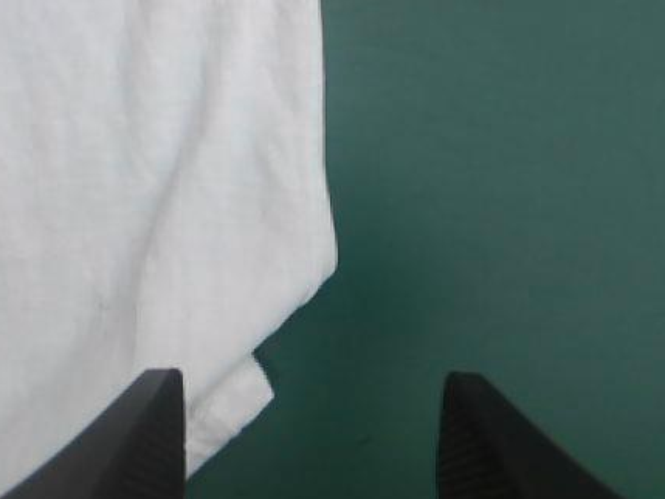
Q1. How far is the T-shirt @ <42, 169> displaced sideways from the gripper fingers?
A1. left: 0.086m

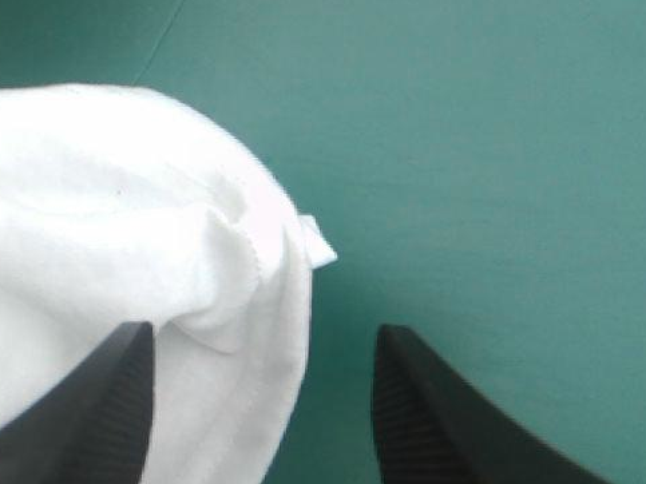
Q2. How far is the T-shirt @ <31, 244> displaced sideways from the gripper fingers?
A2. left: 0.049m

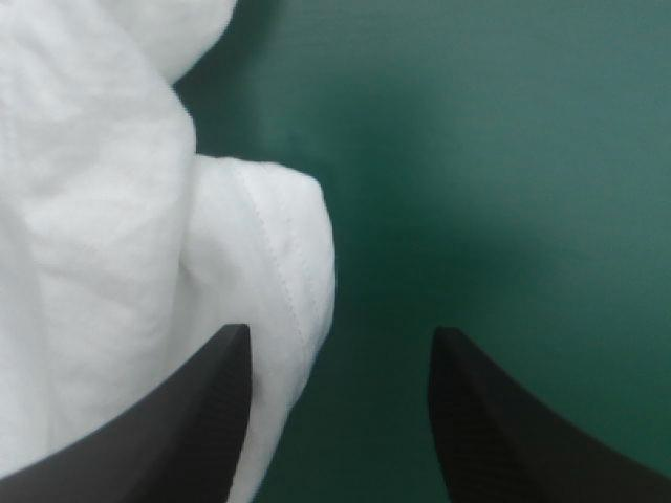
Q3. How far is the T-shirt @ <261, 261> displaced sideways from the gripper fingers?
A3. left: 0.019m

